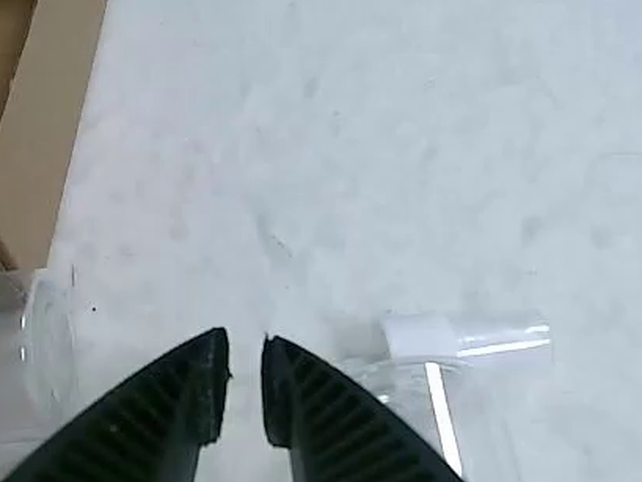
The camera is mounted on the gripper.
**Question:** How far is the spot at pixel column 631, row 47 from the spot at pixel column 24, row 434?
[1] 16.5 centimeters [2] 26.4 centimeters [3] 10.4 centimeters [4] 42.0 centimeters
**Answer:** 2

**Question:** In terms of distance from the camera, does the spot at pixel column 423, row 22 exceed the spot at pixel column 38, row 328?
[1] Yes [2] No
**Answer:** 1

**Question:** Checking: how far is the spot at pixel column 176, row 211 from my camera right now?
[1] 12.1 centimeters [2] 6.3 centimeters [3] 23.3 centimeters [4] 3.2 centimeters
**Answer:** 3

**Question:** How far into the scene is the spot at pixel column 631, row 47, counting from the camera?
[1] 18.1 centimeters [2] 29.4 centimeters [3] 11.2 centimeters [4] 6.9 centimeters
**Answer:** 2

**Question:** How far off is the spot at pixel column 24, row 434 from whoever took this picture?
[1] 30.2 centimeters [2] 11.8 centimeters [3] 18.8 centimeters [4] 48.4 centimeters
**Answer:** 3

